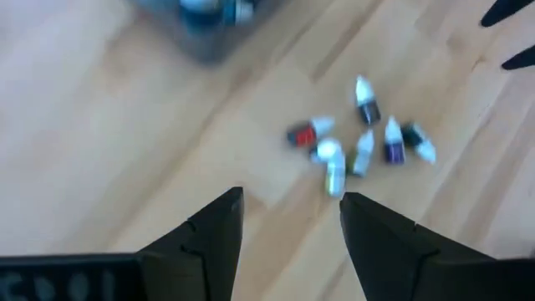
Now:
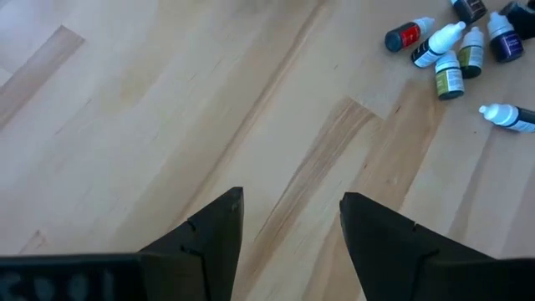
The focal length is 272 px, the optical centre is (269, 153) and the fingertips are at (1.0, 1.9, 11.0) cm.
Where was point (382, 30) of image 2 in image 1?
[284, 123]
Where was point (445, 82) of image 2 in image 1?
[329, 183]
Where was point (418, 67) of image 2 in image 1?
[312, 162]
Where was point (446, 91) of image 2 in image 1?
[329, 190]
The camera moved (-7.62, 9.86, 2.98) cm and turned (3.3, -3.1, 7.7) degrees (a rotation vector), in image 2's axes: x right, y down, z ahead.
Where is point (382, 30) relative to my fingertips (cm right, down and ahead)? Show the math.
Same point in image 1: (284, 123)
Lens distortion: small
Without the rotation = (284, 123) rotated by (-3.3, 3.1, -7.7) degrees = (296, 136)
Disparity in y = 136 - 30 = 106 px
Pixels from centre = 136 - 153 = -17 px
Depth = (focal length * move down - pixels from centre * move ahead) / disparity = (272 * 9.86 - (-17) * 2.98) / 106 = (2681.92 - (-50.66)) / 106 = 2732.58 / 106 = 25.8 cm
Right of the camera: about 10.8 cm
Down from the camera: about -11.8 cm
From the fingertips = (right, down, depth) - fingertips = (10.8, -11.8, 25.8) - (1.0, 1.9, 11.0) = (9.8, -13.7, 14.8) cm
Would closing now pinch that exact spot? no
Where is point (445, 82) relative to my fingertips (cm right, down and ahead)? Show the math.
Same point in image 1: (329, 183)
Lens distortion: small
Without the rotation = (329, 183) rotated by (-3.3, 3.1, -7.7) degrees = (350, 190)
Disparity in y = 190 - 82 = 108 px
Pixels from centre = 190 - 153 = 37 px
Depth = (focal length * move down - pixels from centre * move ahead) / disparity = (272 * 9.86 - 37 * 2.98) / 108 = (2681.92 - 110.26) / 108 = 2571.66 / 108 = 23.8 cm
Right of the camera: about 15.6 cm
Down from the camera: about -6.3 cm
From the fingertips = (right, down, depth) - fingertips = (15.6, -6.3, 23.8) - (1.0, 1.9, 11.0) = (14.6, -8.2, 12.8) cm
Would closing now pinch that exact spot? no
